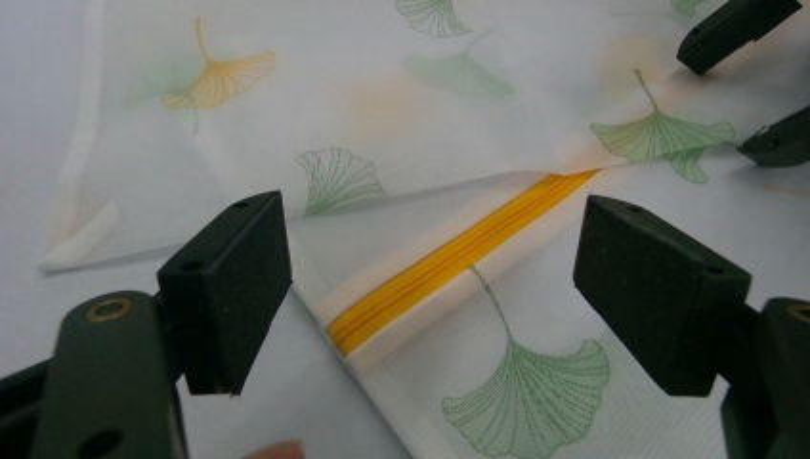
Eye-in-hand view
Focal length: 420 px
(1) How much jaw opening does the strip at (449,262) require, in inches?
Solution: About 0.5 inches.
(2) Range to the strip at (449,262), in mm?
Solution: Estimated at 148 millimetres.
